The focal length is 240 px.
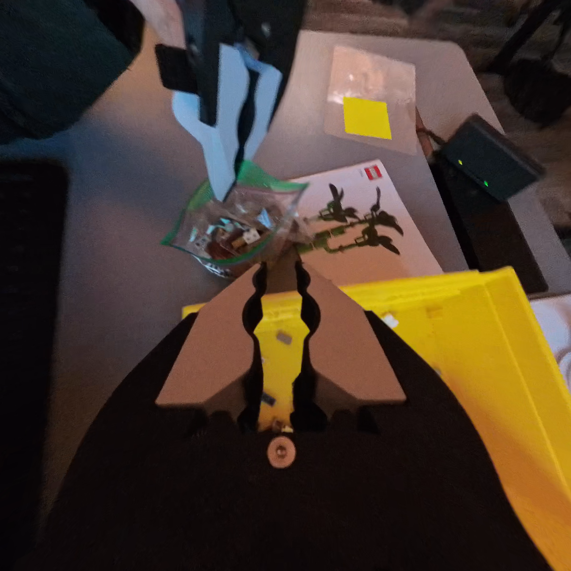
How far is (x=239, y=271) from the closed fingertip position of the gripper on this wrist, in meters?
0.100

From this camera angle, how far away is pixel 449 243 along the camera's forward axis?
0.338 m

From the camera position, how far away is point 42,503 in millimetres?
201

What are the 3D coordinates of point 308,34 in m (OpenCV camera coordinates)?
(0.041, -0.450, 0.429)

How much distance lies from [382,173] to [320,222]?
133 millimetres

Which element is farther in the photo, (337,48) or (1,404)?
(337,48)

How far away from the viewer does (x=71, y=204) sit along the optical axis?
10.99 inches

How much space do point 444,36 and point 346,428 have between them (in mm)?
2737

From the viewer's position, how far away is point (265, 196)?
20.3 centimetres

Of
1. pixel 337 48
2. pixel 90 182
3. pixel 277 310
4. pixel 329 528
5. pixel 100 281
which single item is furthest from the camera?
pixel 337 48

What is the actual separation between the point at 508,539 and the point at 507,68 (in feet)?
8.864

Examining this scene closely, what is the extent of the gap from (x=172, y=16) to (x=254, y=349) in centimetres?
19.7

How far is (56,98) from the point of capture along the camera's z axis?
234 mm

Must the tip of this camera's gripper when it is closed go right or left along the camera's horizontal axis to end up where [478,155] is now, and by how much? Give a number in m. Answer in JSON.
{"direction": "right", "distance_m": 0.286}

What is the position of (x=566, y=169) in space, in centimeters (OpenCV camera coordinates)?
(176.1, -72.7, 150.0)

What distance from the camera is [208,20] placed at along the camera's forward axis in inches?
4.67

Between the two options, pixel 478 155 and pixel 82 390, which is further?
pixel 478 155

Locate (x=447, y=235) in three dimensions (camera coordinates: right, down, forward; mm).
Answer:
(231, -72, 342)

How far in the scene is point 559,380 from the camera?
0.189 meters

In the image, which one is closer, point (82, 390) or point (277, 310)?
point (277, 310)

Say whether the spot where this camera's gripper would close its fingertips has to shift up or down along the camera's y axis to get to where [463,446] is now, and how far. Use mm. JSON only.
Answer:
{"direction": "down", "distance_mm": 50}

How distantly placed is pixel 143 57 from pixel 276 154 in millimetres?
253

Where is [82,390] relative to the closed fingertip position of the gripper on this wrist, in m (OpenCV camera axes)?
(-0.192, 0.114, 0.075)

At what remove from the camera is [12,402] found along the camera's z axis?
8.04 inches

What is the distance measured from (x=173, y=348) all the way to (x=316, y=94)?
462 millimetres

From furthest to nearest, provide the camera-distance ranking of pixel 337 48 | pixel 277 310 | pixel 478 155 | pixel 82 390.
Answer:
pixel 337 48 > pixel 478 155 > pixel 82 390 > pixel 277 310

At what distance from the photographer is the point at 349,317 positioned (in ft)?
0.301
